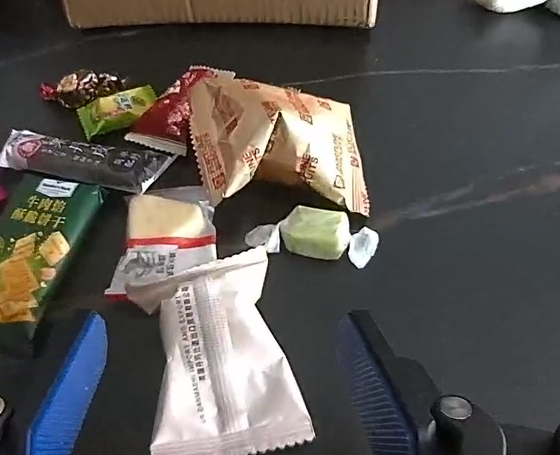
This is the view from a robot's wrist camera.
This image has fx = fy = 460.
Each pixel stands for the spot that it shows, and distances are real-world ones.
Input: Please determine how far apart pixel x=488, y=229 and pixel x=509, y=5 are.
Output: Close to 25.1 centimeters.
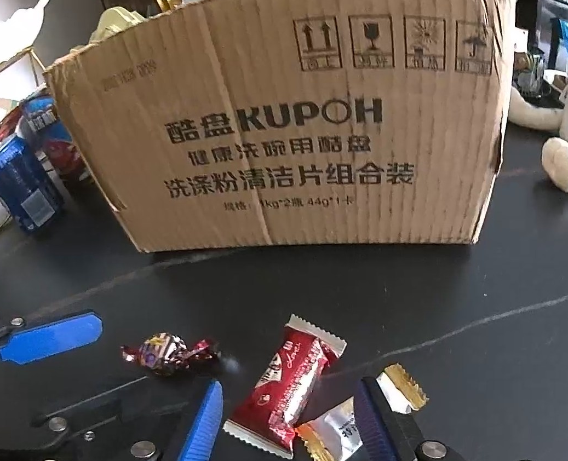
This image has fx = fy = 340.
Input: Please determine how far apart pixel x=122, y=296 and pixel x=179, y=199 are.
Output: Close to 8.6 centimeters.
